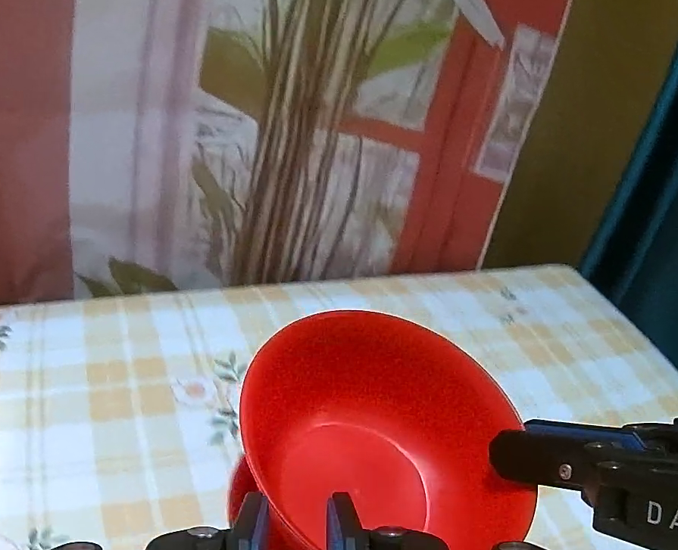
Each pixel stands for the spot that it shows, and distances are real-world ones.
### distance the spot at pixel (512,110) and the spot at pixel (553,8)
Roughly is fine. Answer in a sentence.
That's roughly 4 inches.

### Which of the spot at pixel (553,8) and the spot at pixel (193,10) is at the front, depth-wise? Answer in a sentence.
The spot at pixel (193,10) is nearer.

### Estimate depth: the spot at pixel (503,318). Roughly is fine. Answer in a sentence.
Its depth is about 18 inches.

